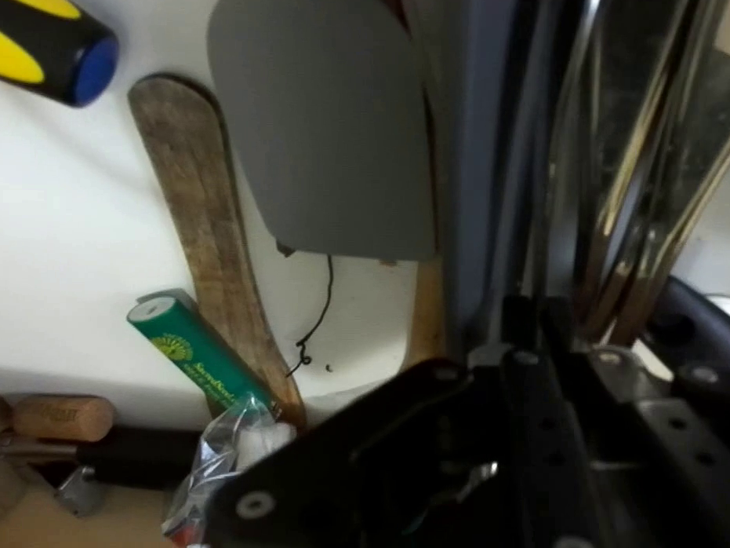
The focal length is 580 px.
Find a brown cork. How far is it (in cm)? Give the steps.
Location: (49, 415)
Opposite edges: (12, 416), (113, 420)
Size in the image = sqrt((113 - 12)^2 + (420 - 416)^2) = 101 px
True size ≈ 5.1 cm
Depth = focal length * true size / size in the image = 580 * 5.1 / 101 = 29.3 cm
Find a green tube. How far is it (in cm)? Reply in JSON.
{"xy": [170, 325], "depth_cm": 22.4}
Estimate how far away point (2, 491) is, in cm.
32.2
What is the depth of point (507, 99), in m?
0.115
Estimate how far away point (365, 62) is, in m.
0.139
